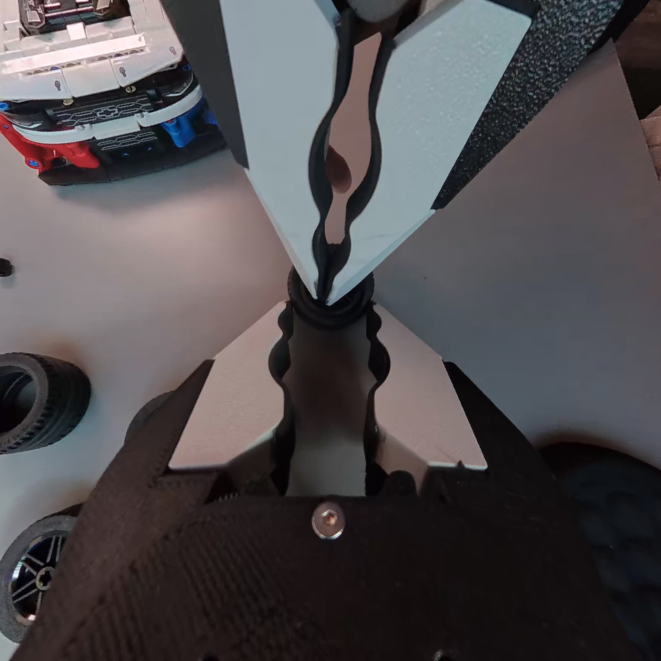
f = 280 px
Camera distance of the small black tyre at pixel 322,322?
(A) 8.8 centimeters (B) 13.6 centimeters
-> (B) 13.6 centimeters
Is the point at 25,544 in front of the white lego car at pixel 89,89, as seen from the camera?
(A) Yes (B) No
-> (A) Yes
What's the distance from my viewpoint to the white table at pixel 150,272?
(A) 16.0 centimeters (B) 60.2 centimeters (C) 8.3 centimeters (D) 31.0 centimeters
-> (A) 16.0 centimeters
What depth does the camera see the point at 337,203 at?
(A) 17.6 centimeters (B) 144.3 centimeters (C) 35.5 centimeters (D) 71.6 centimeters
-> (A) 17.6 centimeters
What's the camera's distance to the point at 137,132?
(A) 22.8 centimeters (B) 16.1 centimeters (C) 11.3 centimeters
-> (B) 16.1 centimeters
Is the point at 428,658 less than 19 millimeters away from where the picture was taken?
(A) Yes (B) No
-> (B) No
